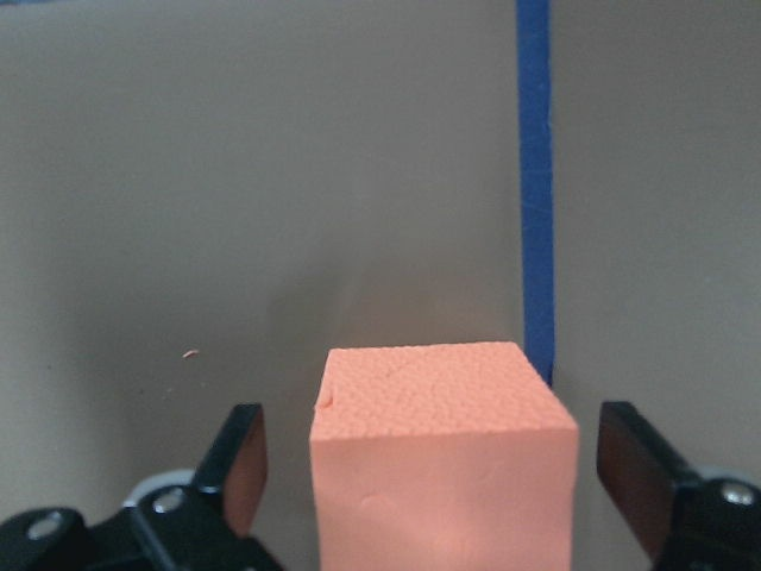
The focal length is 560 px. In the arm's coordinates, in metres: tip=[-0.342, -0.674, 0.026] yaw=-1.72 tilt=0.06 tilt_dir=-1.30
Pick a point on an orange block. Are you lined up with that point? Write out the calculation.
Orange block: at (445, 446)
Spot straight below the gripper: (430, 418)
Gap right in the picture ≈ 0.000 m
Gap up in the picture ≈ 0.010 m, ignoring height (the point only appears below the landing spot because of the viewpoint)
Picture right, in the arm's axes = (cos(yaw), sin(yaw)) = (cos(-1.72), sin(-1.72)) = (-0.149, -0.989)
Picture up, in the arm's axes = (-sin(yaw), cos(yaw)) = (0.989, -0.149)
Move = gap right × picture right + gap up × picture up = 0.000 × (-0.149, -0.989) + 0.010 × (0.989, -0.149) = (0.010, -0.001) m
Target = tip + move = (-0.342, -0.674) + (0.010, -0.001) = (-0.332, -0.675) m
Distance to move = √(0.010² + (-0.001)²) = 0.010 m
Lined up (within 0.02 m)? 0.010 < 0.02, so yes
